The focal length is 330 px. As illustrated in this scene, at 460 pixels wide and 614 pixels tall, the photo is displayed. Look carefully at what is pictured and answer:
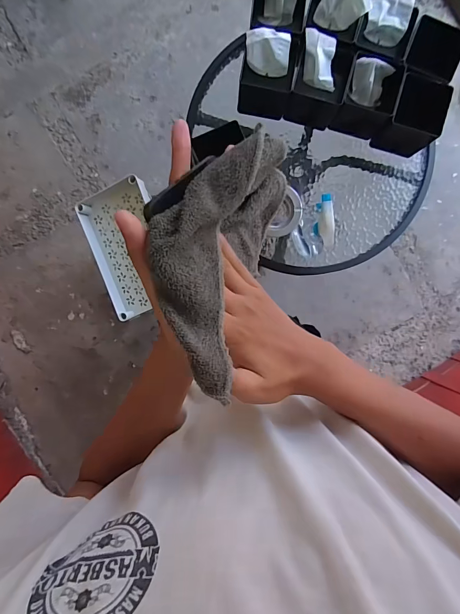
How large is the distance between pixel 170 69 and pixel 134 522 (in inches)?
70.38

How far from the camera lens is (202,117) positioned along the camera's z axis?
807 millimetres

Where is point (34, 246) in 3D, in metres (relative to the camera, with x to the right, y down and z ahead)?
(-0.901, -0.277, 1.515)

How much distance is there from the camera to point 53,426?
1.578m

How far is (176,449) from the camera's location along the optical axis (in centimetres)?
31.7

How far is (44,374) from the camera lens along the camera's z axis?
153.8 cm

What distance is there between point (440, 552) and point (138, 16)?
6.629ft

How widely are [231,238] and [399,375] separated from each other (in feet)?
5.243

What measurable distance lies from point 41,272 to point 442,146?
6.413 ft

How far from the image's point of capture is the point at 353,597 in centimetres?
16.6

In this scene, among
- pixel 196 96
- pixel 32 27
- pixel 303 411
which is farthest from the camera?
pixel 32 27

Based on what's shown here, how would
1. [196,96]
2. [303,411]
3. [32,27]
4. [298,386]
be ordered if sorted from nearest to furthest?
[298,386], [303,411], [196,96], [32,27]

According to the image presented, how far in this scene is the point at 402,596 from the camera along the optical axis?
17.0 centimetres

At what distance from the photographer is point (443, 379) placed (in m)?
1.449

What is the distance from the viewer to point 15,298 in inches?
60.48

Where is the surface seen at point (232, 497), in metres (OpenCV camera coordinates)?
(0.002, 0.135, 0.233)

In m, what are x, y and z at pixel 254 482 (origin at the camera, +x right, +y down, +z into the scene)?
(0.018, 0.132, 0.248)

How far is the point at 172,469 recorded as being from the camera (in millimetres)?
274

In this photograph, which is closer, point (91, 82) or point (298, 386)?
point (298, 386)

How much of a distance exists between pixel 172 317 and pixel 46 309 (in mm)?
1549

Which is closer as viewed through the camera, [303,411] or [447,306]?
[303,411]

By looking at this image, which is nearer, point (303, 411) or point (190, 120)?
point (303, 411)

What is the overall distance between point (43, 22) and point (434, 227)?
202.2 centimetres
